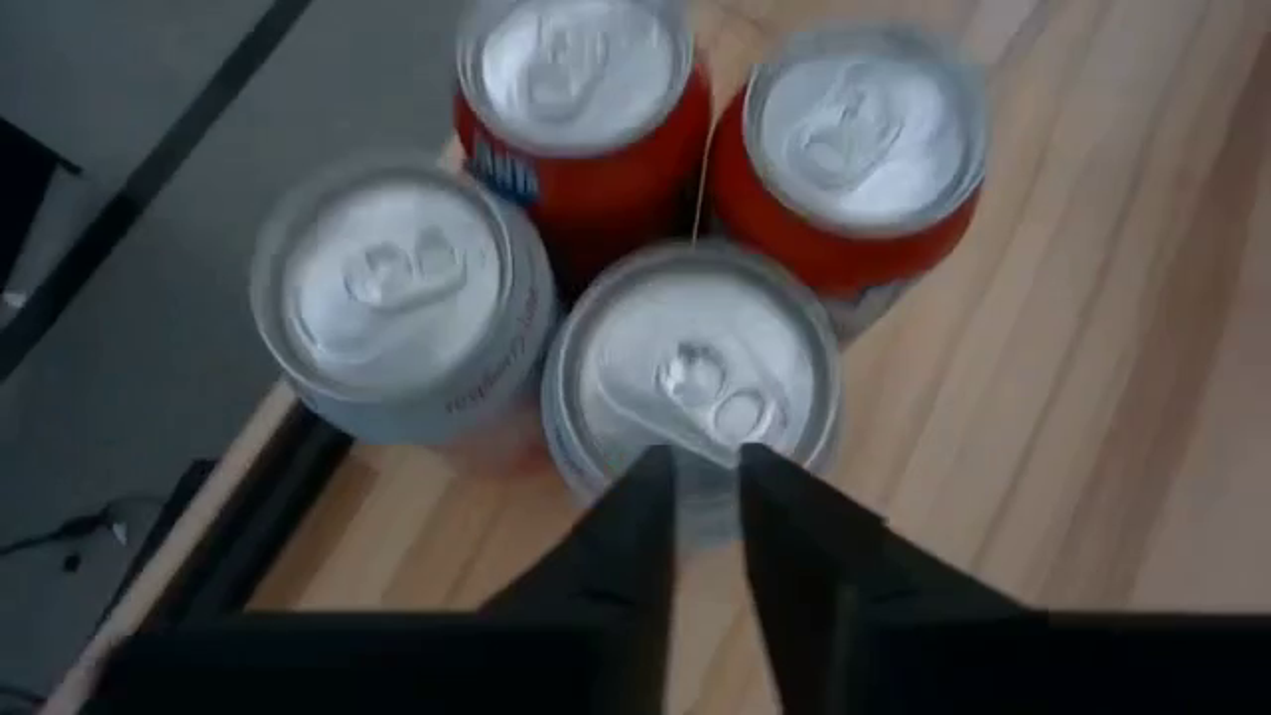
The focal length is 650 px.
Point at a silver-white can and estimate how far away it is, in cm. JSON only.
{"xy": [404, 290], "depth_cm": 12.6}
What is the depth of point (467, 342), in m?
0.127
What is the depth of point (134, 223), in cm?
118.5
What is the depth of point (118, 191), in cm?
120.3
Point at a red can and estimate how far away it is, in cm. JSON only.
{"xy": [845, 171], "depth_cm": 13.0}
